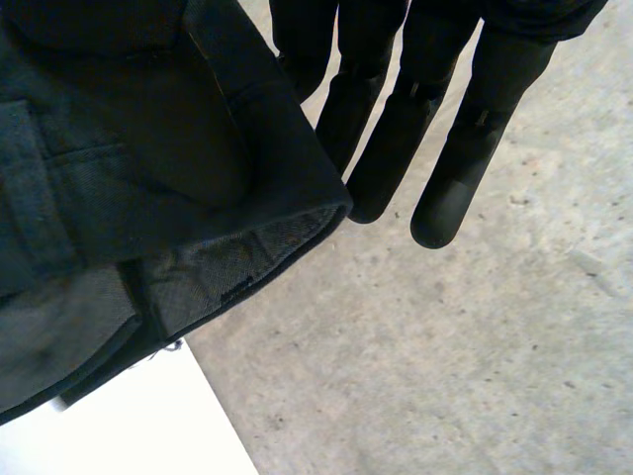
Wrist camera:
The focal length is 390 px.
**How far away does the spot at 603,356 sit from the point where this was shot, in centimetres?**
48.3 centimetres

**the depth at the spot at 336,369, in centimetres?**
60.0 centimetres

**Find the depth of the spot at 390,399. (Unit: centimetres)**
56.5 centimetres

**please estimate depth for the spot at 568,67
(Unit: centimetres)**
56.0 centimetres

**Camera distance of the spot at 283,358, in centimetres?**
63.4 centimetres

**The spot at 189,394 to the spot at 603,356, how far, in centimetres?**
57.9 centimetres

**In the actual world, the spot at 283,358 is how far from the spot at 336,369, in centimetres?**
9.2 centimetres

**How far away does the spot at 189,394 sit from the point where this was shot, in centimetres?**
60.7 centimetres

